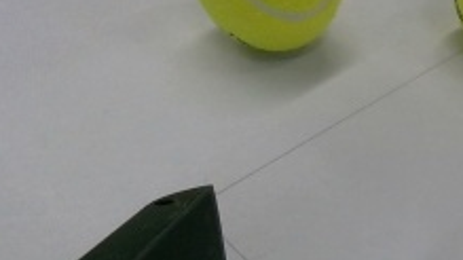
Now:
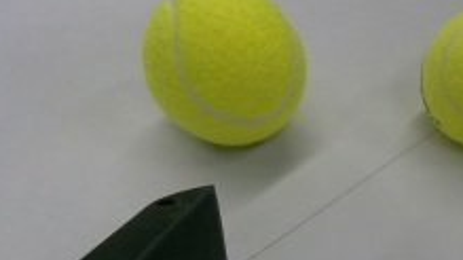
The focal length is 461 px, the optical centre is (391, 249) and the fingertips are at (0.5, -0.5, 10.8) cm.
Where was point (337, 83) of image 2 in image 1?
[371, 5]
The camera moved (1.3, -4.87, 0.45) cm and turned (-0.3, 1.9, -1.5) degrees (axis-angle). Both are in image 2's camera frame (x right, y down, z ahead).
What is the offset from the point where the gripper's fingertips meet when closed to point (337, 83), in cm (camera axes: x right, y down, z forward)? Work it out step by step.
In image 1: (371, 5)
Lens distortion: small
Without the rotation = (371, 5) rotated by (0.3, -1.9, 1.5) degrees = (362, 1)
Disparity in y = 1 − 83 = -82 px
Pixels from centre = 1 − 249 = -248 px
Depth = (focal length × move down − pixels from centre × move ahead) ÷ disparity = (461 × (-4.87) − (-248) × 0.45) ÷ (-82) = (-2245.07 − (-111.6)) ÷ (-82) = -2133.47 ÷ (-82) = 26.0 cm
Right of the camera = (x − centre x) × depth ÷ focal length = (337 − 391) × 26.0 ÷ 461 = -3.0 cm
Down from the camera = (y − centre y) × depth ÷ focal length = (83 − 249) × 26.0 ÷ 461 = -9.4 cm
From the fingertips = (right, down, depth) − fingertips = (-3.0, -9.4, 26.0) − (0.5, -0.5, 10.8) = (-3.5, -8.9, 15.2) cm
Between the fingers? no
